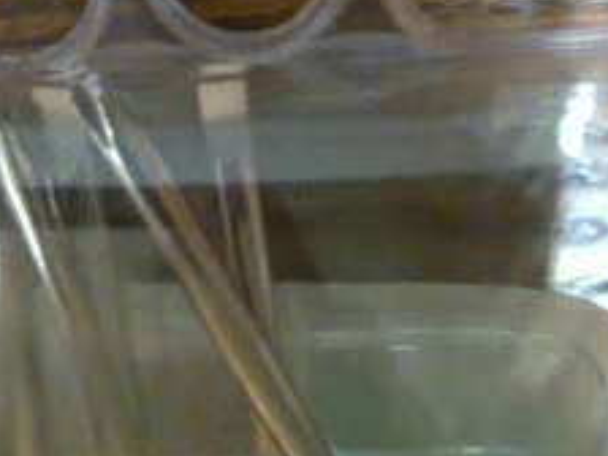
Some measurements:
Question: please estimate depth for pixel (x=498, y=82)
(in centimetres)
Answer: Around 8.1 cm.

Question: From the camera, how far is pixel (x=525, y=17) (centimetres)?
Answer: I'd say 8.0 cm.

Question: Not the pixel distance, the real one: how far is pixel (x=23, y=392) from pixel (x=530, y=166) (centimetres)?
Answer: Somewhere around 5.4 cm.

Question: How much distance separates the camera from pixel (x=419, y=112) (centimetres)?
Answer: I'd say 8.2 cm.

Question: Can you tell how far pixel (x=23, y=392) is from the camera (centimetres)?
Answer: Somewhere near 8.7 cm.

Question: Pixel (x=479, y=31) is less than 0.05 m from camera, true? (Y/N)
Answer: N

